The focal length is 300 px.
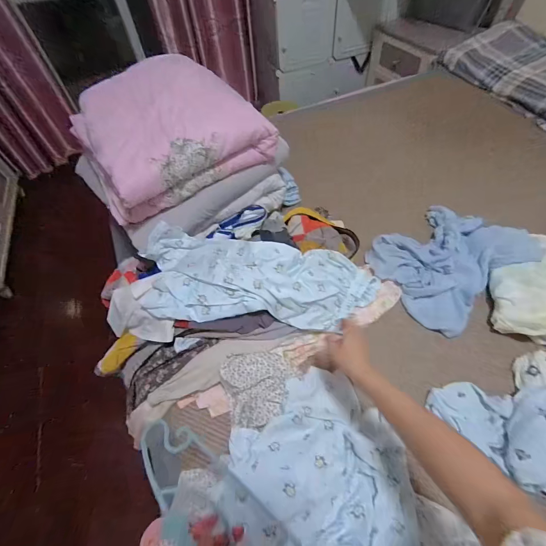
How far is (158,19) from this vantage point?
172.7 cm

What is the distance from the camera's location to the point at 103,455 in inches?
45.37

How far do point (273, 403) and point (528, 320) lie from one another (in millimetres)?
572

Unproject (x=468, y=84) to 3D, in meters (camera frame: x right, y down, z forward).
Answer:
(0.945, -0.916, 1.392)

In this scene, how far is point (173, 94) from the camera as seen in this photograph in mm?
783

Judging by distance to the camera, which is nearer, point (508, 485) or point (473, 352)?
point (508, 485)

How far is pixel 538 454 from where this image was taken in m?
0.512

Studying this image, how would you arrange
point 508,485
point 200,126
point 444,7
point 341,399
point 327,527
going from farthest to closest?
point 444,7 > point 200,126 > point 341,399 > point 327,527 > point 508,485

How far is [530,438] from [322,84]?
6.920 ft

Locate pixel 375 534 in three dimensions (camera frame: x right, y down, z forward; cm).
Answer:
(15.4, 39.3, 47.2)

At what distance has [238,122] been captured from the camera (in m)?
0.724

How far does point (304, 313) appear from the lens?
2.113ft

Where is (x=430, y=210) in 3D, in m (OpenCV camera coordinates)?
(0.477, -0.193, 0.892)

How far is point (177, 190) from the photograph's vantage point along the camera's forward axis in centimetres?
69.2

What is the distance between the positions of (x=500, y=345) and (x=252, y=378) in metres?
0.544

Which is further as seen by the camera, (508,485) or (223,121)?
(223,121)

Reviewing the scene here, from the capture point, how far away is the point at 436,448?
14.39 inches

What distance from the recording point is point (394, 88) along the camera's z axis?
1565 millimetres

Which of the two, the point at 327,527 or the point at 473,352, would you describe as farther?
the point at 473,352

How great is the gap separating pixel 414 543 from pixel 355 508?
9.1cm

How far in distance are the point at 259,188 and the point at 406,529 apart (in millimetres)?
754

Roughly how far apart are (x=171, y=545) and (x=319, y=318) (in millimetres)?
427

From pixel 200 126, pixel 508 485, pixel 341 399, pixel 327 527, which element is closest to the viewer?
pixel 508 485
